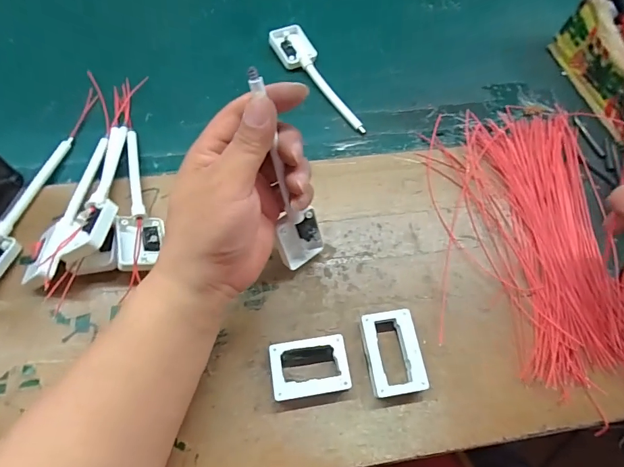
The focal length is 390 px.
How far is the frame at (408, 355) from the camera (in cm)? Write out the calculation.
Endpoints: (382, 311), (402, 395)
Real size ≈ 6.7 cm
Size in the image = √((402 - 382)² + (395 - 311)²) = 86 px
Depth = focal length × real size / size in the image = 390 × 6.7 / 86 = 30.4 cm
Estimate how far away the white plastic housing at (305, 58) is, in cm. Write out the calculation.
Endpoints: (287, 26), (359, 133)
Real size ≈ 14.1 cm
Size in the image = √((359 - 287)² + (133 - 26)²) = 129 px
Depth = focal length × real size / size in the image = 390 × 14.1 / 129 = 42.6 cm
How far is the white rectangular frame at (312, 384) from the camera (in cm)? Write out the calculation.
Endpoints: (271, 374), (347, 361)
Real size ≈ 5.9 cm
Size in the image = √((347 - 271)² + (374 - 361)²) = 77 px
Depth = focal length × real size / size in the image = 390 × 5.9 / 77 = 29.9 cm
